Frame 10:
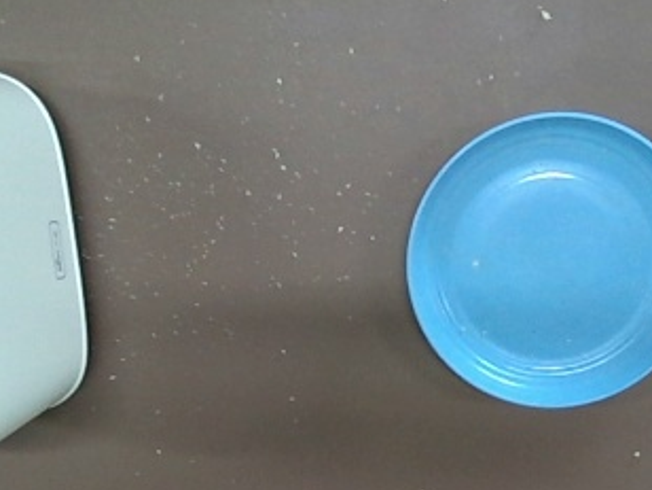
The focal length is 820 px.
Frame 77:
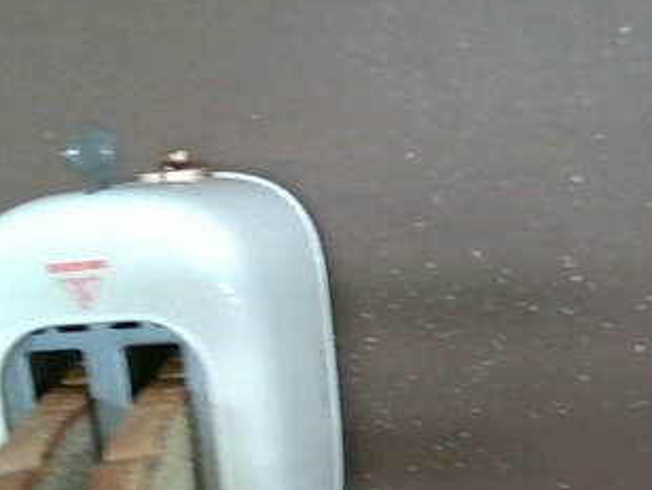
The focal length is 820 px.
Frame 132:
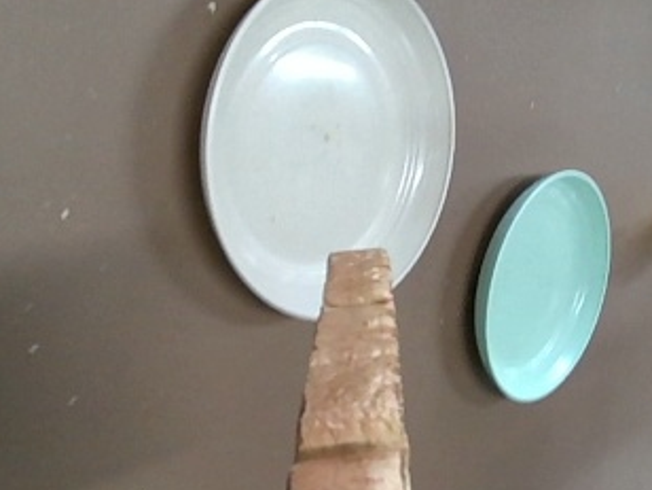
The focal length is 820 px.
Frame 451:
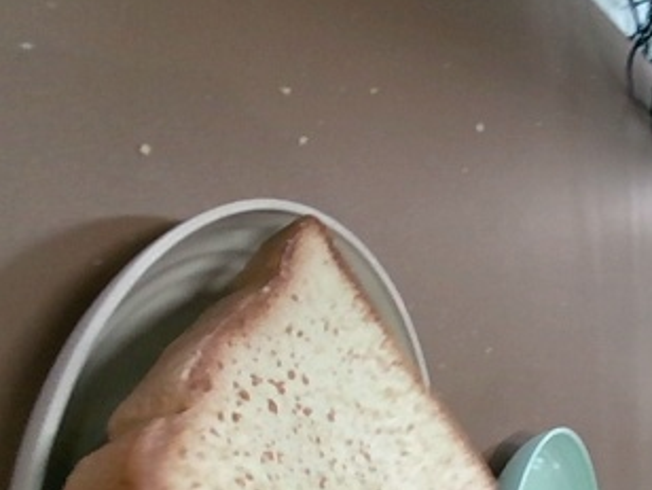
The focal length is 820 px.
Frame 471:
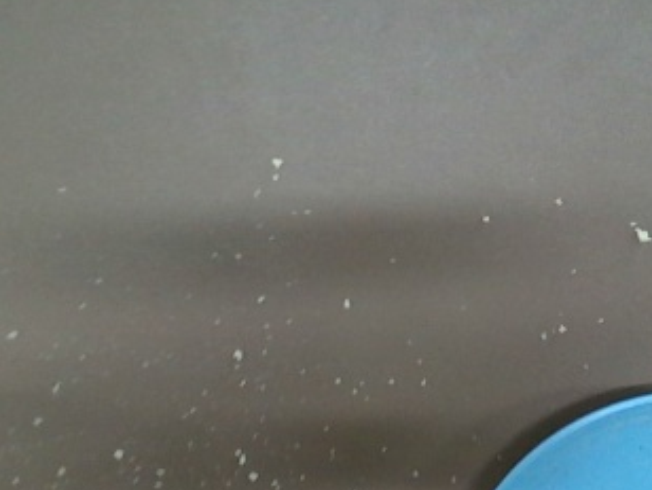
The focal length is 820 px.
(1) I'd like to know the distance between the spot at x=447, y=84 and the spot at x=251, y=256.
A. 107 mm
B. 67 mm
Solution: A.
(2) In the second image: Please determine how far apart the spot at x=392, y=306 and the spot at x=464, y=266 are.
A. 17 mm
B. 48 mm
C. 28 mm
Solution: B.
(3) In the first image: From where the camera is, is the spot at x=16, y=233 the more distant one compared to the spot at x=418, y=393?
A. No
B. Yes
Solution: A.
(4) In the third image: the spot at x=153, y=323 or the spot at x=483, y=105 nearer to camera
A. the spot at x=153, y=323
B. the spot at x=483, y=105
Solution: A.
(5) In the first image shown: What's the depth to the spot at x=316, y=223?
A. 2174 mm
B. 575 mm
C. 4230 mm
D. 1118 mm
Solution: B.
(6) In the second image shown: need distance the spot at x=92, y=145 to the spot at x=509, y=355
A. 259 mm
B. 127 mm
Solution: A.
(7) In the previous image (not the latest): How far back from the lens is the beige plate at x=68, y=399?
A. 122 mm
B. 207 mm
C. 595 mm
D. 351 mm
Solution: B.
